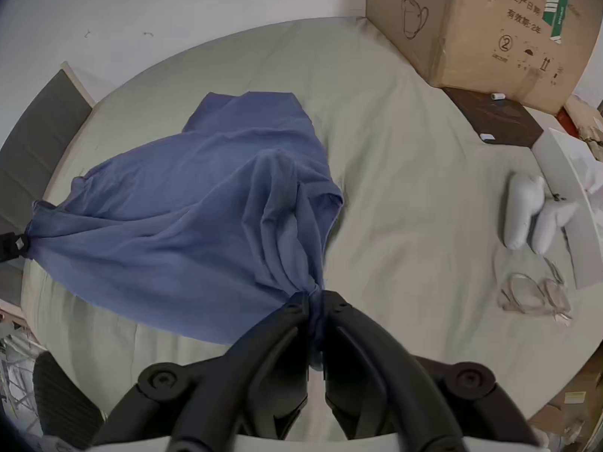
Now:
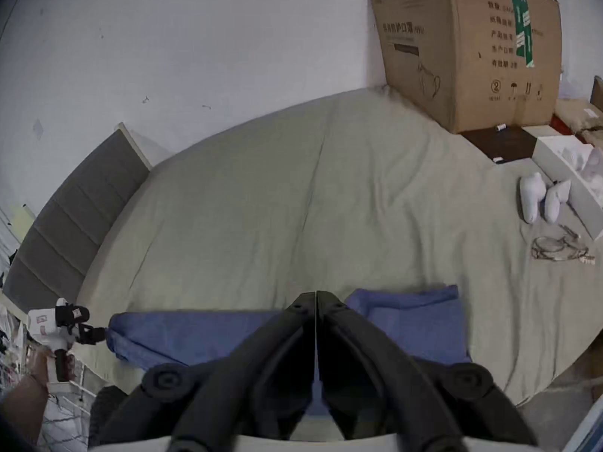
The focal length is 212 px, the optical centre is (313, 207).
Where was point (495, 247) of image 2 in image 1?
[447, 280]
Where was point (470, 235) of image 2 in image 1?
[414, 251]
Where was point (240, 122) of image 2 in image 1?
[185, 48]
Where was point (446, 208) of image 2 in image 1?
[388, 195]
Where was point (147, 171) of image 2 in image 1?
[90, 108]
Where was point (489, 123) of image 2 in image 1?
[484, 87]
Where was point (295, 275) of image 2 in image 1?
[160, 264]
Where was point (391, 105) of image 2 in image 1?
[360, 37]
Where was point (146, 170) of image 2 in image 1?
[89, 107]
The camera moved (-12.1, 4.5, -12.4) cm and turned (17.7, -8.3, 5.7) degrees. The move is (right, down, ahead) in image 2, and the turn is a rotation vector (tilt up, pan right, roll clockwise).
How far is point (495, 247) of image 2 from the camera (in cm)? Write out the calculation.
Same point in image 1: (447, 280)
Lens distortion: too large to triangulate
Estimated depth ≈ 25.6 cm
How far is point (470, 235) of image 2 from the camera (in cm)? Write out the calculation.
Same point in image 1: (414, 251)
Lens distortion: too large to triangulate
Estimated depth ≈ 28.7 cm
